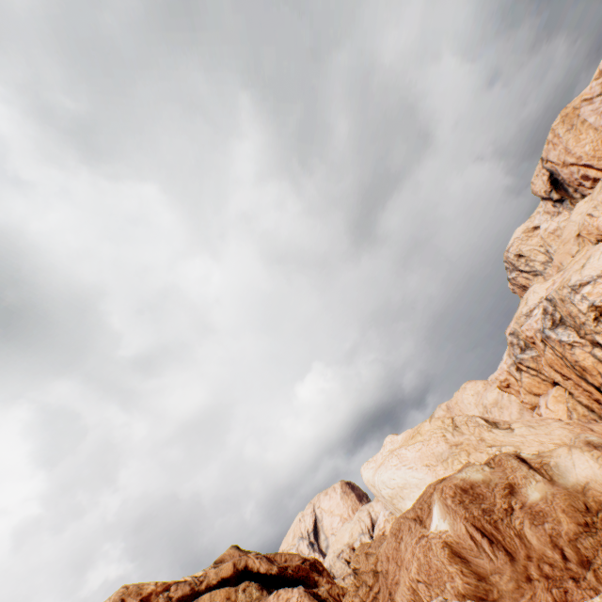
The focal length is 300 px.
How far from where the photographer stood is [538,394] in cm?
5062

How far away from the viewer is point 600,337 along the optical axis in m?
31.8

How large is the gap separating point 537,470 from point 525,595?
7.66 m

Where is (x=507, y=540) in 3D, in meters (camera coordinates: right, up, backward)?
(11.84, -13.73, -17.27)

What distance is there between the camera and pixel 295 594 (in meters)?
25.5

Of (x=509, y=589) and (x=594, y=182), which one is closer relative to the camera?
(x=509, y=589)

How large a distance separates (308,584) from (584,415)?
40.0 m

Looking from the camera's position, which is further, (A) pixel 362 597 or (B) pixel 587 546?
(A) pixel 362 597

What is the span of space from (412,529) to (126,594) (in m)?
24.4

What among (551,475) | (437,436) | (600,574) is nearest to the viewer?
(600,574)

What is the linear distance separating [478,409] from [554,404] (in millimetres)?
20860

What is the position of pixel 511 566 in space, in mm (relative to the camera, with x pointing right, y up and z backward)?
(11502, -14539, -16469)

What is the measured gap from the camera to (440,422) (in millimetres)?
31703

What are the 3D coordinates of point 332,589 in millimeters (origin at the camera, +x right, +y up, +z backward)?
(3214, -29408, -30703)

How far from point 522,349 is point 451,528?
43855 millimetres

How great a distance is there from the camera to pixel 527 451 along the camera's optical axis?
85.4 ft

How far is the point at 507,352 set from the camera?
56781 mm

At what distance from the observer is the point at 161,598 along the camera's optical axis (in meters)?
25.6

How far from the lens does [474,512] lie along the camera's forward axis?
18719 mm

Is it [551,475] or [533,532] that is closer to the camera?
[533,532]

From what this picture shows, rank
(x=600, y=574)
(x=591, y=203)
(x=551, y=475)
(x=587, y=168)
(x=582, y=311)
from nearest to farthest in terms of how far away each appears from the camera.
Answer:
(x=600, y=574) → (x=551, y=475) → (x=582, y=311) → (x=591, y=203) → (x=587, y=168)

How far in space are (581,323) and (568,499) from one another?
904 inches

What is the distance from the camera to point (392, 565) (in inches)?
794
